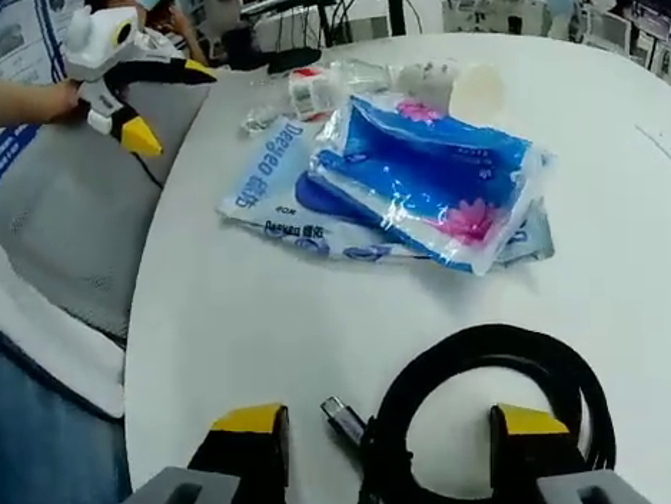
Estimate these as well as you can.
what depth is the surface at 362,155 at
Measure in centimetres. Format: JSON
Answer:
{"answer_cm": 19.0}
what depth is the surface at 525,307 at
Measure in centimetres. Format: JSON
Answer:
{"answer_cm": 13.0}
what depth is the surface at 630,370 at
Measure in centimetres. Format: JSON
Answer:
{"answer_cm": 9.0}
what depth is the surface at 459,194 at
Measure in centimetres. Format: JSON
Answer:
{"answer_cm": 15.4}
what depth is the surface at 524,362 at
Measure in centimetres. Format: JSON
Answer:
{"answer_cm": 11.2}
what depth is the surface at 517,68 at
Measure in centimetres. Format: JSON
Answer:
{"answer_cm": 33.8}
